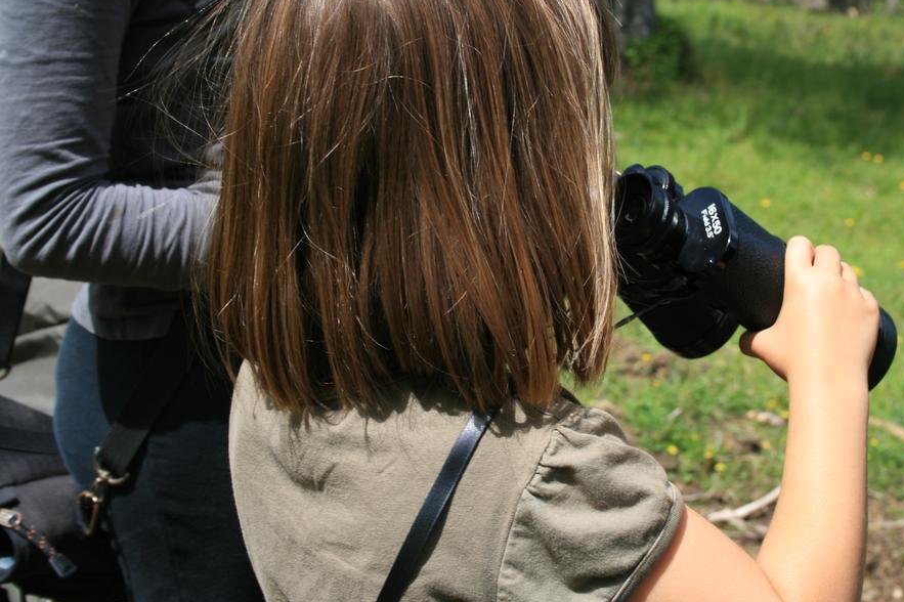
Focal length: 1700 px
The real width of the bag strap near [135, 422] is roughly 0.025 m.
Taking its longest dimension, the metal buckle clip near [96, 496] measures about 0.060 m.
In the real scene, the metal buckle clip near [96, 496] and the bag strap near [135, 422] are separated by 0.059 m, point to point.
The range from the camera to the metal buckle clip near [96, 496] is 1.168 m.
